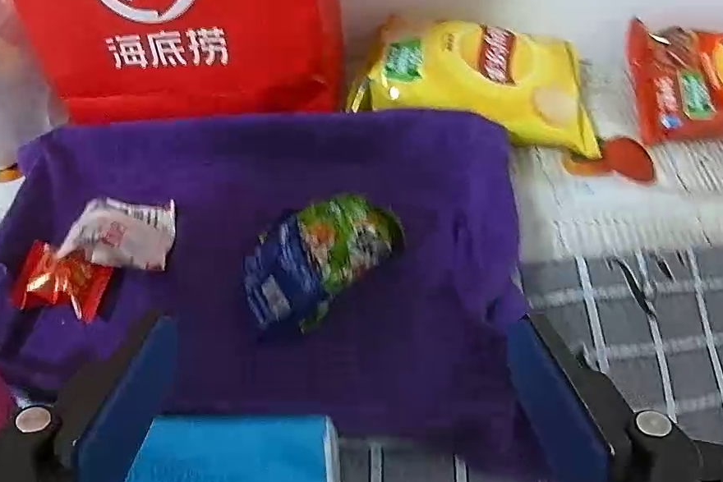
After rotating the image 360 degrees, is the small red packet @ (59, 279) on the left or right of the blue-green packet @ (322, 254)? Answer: left
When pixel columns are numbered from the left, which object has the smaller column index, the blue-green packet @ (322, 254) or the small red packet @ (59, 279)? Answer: the small red packet
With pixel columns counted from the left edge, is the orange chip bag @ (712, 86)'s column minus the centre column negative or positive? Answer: positive
